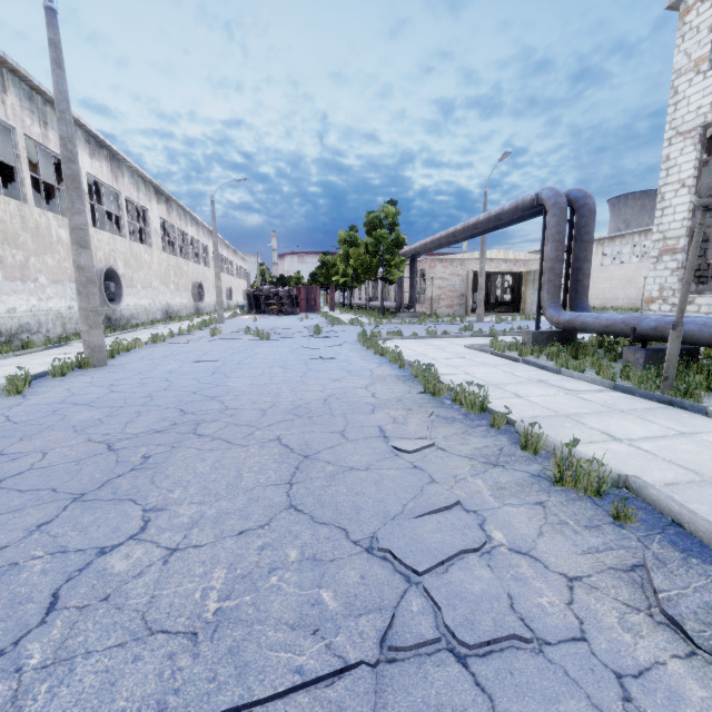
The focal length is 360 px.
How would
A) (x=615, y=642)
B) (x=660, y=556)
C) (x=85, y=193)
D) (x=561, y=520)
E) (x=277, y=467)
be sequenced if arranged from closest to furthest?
(x=615, y=642)
(x=660, y=556)
(x=561, y=520)
(x=277, y=467)
(x=85, y=193)

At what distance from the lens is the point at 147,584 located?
7.52 feet

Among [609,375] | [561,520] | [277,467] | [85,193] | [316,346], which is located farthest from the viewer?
[85,193]

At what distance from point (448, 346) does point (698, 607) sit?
11217 millimetres

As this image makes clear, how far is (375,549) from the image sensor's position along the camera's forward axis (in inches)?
102

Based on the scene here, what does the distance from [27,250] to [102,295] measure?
4.16 m

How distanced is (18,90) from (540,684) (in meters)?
20.9

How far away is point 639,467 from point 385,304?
95.0 ft

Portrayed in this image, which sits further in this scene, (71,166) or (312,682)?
(71,166)

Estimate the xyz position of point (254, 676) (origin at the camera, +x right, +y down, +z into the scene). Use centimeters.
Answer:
(-48, 152, 169)

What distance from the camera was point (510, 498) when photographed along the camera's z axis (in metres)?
3.22

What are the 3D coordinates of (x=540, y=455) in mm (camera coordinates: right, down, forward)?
(2111, 1142, 4082)

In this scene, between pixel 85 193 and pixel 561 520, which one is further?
pixel 85 193

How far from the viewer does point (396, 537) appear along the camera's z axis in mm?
2656

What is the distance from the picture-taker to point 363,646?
1.83 meters

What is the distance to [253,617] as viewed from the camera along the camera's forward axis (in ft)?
6.71

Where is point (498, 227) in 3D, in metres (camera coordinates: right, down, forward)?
(6.48, -5.82, 16.12)

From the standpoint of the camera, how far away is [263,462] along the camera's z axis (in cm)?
399

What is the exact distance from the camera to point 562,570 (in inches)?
93.7

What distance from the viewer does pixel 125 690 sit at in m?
1.67

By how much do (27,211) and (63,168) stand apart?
6882 millimetres

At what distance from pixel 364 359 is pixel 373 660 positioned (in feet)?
28.8

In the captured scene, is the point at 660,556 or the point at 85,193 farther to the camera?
the point at 85,193
